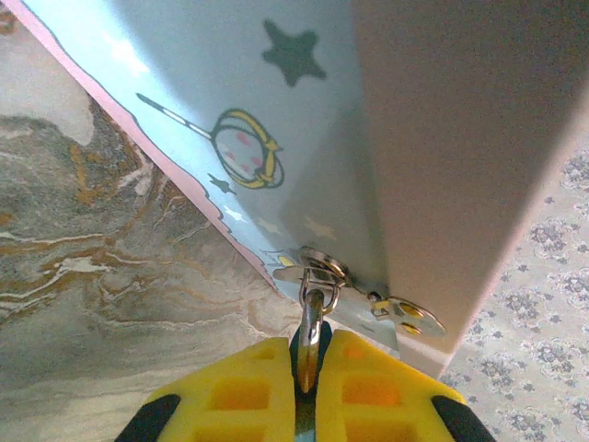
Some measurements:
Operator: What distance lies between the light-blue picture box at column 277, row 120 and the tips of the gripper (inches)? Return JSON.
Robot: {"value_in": 2.5}
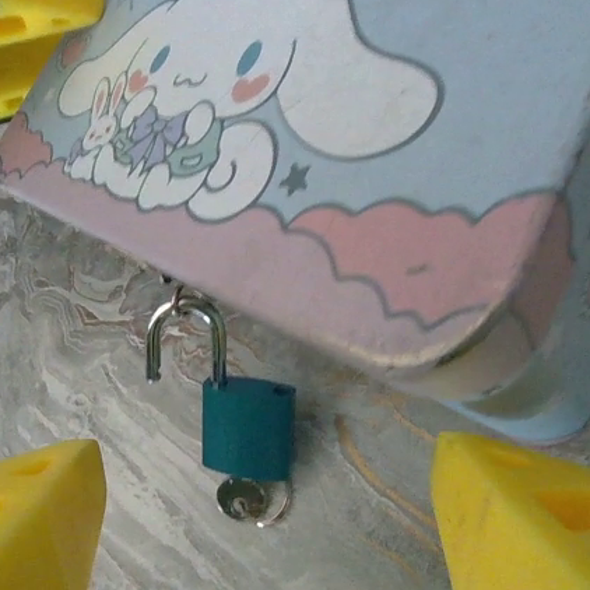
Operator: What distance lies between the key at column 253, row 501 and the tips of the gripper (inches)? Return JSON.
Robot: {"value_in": 2.5}
